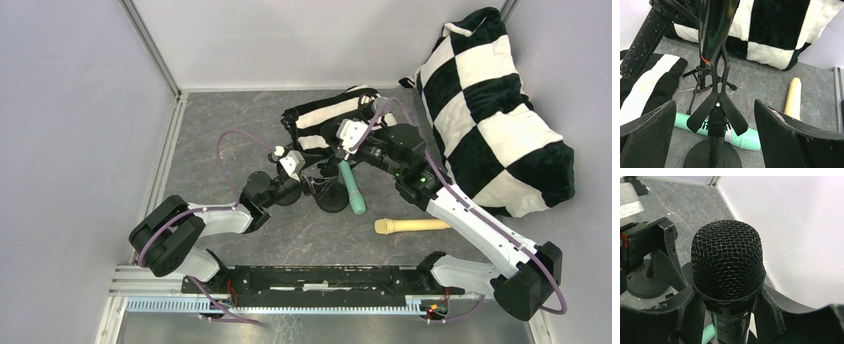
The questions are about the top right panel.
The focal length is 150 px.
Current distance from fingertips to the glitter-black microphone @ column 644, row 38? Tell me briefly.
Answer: The gap is 0.195 m.
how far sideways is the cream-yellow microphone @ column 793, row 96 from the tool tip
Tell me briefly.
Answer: From here, 0.213 m right.
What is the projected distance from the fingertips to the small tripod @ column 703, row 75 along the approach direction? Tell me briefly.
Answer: 0.178 m in the pointing direction.
